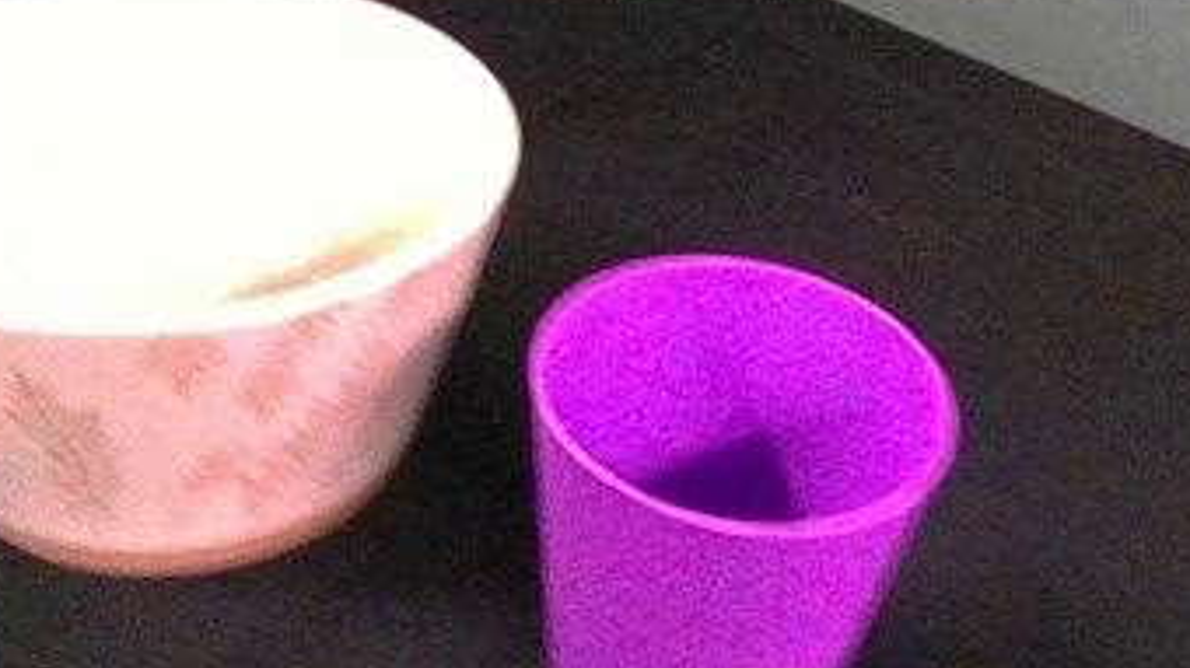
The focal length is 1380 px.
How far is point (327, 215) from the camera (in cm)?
32.5
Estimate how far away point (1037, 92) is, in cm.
49.5
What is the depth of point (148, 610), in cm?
26.2
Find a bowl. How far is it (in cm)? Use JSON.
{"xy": [134, 260], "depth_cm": 32.0}
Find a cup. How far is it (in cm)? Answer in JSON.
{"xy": [733, 543], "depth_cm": 18.2}
